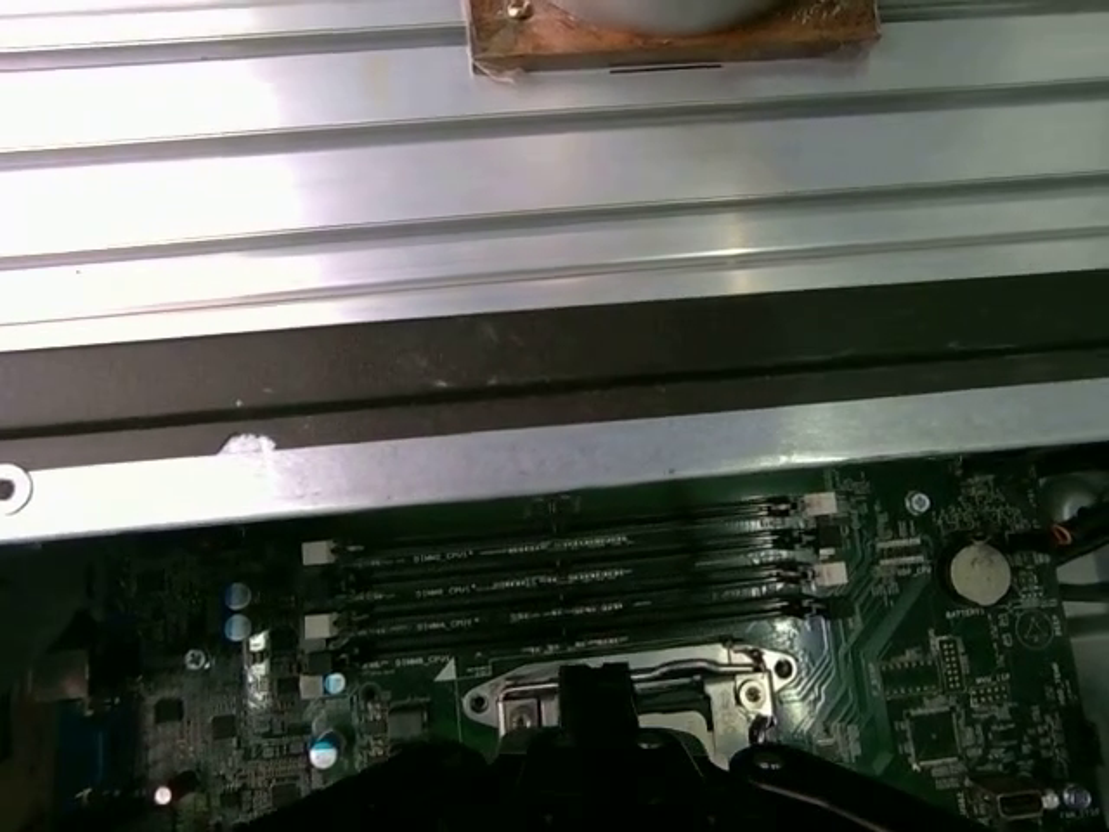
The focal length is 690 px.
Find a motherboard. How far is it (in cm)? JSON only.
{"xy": [863, 614], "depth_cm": 21.9}
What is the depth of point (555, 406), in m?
0.069
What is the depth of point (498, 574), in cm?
21.3
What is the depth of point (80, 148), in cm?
25.0
